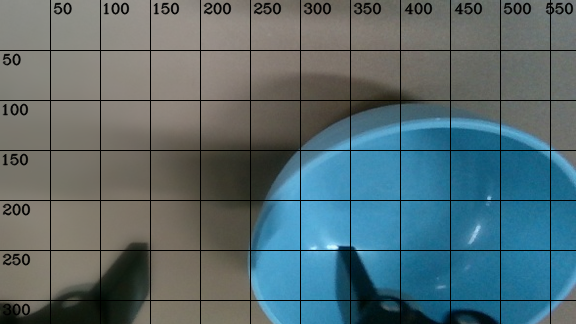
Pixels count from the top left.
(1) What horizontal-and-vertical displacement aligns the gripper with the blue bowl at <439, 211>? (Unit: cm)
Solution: 10.1 centimetres to the right and 1.5 centimetres up
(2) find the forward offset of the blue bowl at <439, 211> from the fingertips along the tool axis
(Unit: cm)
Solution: 3.6 centimetres
